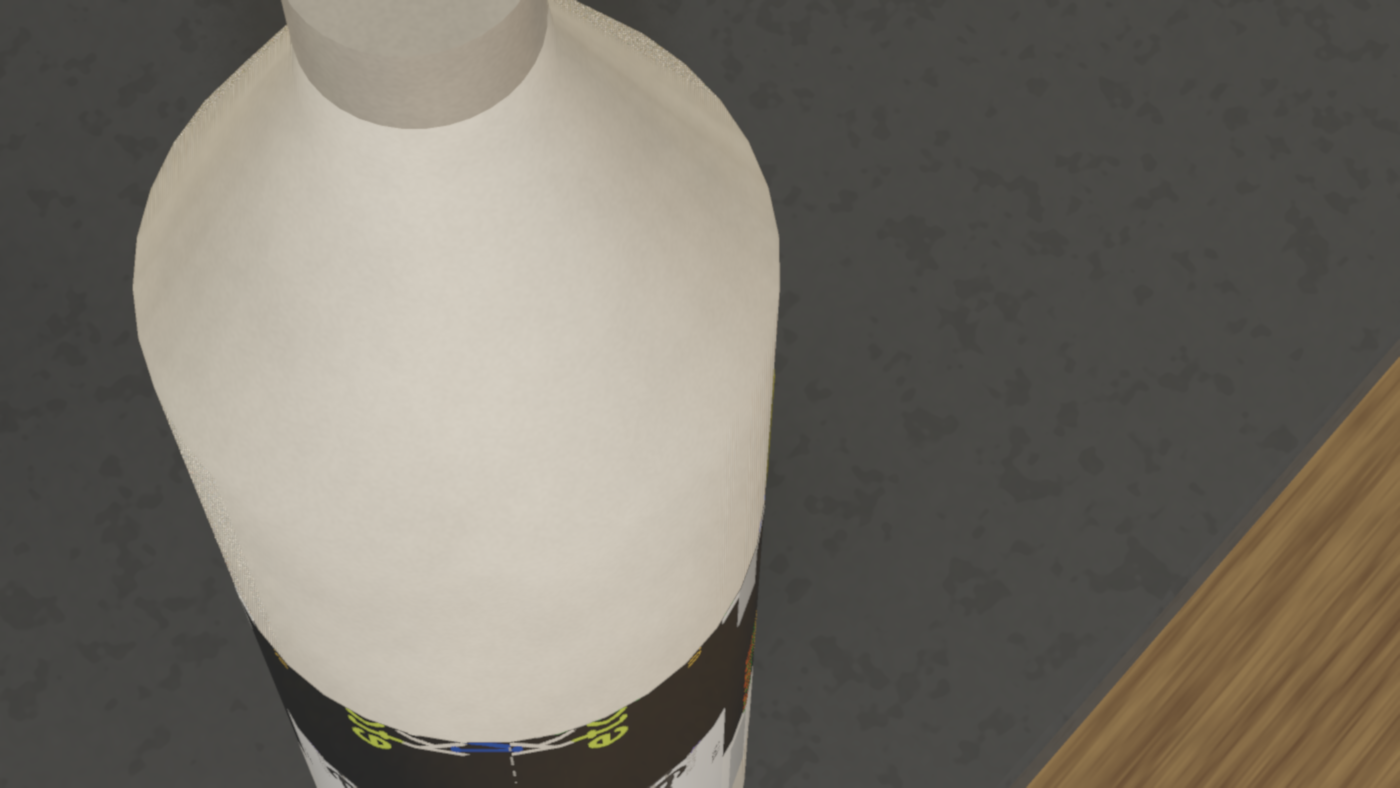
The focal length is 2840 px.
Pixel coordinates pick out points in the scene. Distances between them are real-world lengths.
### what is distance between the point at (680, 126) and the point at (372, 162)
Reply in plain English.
Roughly 5.2 centimetres in a straight line.

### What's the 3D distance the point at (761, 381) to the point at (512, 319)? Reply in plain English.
Approximately 5.3 centimetres.

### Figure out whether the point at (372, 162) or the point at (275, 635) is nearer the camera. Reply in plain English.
The point at (372, 162) is nearer.

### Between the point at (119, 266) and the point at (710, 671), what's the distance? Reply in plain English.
The distance is about 23.9 centimetres.

